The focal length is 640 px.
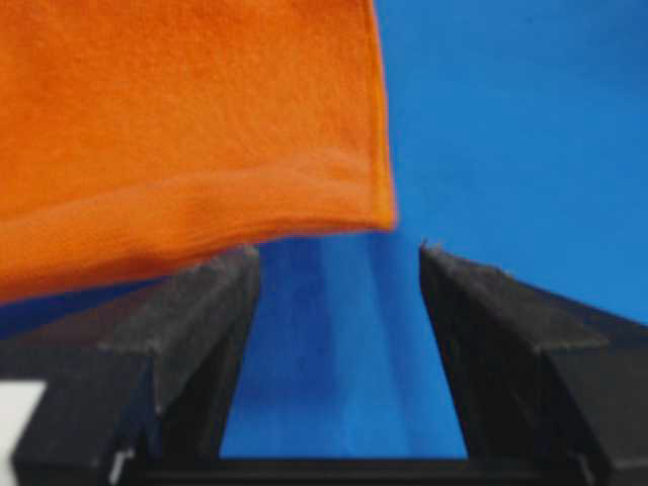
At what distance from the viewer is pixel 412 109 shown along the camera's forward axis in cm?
24.6

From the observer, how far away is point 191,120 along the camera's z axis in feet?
0.79

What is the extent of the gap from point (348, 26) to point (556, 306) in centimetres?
17.3

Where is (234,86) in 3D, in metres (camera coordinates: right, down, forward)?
(-0.029, -0.057, 0.242)

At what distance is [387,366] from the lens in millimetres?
235

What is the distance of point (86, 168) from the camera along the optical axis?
9.26 inches

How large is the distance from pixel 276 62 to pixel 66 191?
9.1 centimetres

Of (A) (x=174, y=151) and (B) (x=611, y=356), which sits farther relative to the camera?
(A) (x=174, y=151)

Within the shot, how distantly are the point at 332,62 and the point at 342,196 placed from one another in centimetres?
5.3

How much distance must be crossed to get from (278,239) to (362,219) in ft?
0.11

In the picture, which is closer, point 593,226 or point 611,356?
point 611,356

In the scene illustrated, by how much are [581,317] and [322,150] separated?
0.16 m

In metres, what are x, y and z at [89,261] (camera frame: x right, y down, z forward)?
(-0.075, 0.008, 0.215)

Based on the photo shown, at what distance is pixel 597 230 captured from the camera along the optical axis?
244 mm

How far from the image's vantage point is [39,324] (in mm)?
230

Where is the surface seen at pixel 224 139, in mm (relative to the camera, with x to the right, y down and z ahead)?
(-33, -37, 239)

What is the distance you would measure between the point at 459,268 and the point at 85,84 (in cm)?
16.8

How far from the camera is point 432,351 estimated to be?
0.24 m

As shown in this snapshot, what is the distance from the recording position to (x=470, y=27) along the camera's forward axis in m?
0.25

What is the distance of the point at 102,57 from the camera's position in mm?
240
